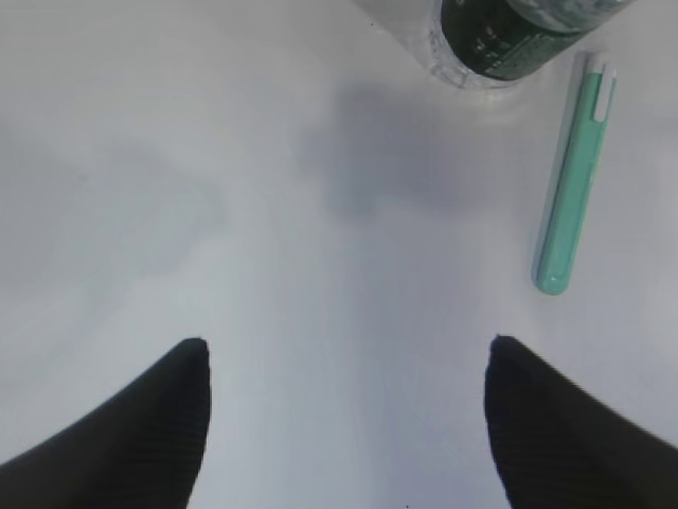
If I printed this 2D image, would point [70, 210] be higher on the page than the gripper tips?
Yes.
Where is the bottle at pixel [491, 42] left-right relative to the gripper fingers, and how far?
Right 0.059 meters.
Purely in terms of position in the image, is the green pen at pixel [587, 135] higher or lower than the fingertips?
Higher.
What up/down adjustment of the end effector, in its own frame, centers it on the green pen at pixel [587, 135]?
Up 0.028 meters.
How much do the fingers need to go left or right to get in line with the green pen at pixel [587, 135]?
Right 0.123 meters.
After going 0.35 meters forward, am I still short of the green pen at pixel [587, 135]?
No.
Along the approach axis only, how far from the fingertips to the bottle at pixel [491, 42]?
0.130 meters.
